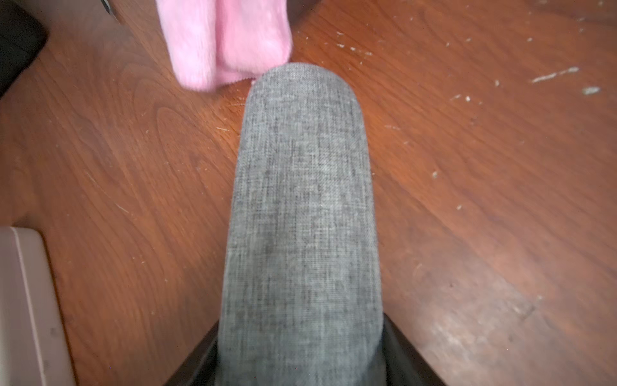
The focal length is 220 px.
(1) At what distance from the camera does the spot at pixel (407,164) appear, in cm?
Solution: 11.0 centimetres.
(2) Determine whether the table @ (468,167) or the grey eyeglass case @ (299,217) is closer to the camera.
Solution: The grey eyeglass case.
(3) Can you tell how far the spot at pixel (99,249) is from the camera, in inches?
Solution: 5.9 inches.
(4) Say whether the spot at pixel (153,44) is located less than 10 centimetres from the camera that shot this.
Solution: No.
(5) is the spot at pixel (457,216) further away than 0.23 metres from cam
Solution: No.
